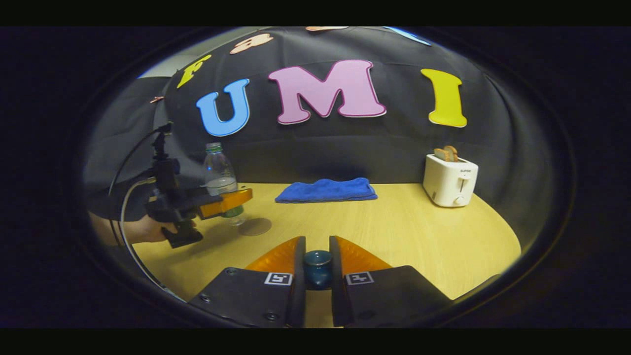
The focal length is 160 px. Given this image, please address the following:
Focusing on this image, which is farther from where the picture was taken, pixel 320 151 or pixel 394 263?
pixel 320 151

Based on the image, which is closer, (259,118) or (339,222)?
(339,222)

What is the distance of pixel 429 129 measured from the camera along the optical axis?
0.422 meters

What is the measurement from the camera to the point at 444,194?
0.349 m

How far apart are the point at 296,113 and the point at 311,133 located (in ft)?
0.336

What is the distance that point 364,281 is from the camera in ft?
0.206

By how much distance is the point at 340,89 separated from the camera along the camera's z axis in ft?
1.446

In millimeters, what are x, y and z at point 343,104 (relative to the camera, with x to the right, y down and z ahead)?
(92, -293, 463)

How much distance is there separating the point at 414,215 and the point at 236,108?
0.782 meters

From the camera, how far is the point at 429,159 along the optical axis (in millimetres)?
454

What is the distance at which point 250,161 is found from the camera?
2.173 feet

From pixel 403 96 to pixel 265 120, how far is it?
516 mm

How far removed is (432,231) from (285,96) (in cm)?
65.7

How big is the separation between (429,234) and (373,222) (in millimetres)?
153

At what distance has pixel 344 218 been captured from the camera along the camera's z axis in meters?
0.420

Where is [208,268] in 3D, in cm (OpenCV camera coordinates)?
(-25.3, 23.2, 24.8)

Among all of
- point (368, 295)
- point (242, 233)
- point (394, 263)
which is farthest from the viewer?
point (242, 233)

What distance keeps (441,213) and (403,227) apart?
15.0 centimetres

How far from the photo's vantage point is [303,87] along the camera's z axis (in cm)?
46.0

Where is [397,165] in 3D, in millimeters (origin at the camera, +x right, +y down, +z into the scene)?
(306, -67, 538)

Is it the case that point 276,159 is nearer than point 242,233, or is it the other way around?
point 242,233

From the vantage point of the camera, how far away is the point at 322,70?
41.7cm

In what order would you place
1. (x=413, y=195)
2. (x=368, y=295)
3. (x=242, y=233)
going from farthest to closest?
(x=413, y=195) → (x=242, y=233) → (x=368, y=295)
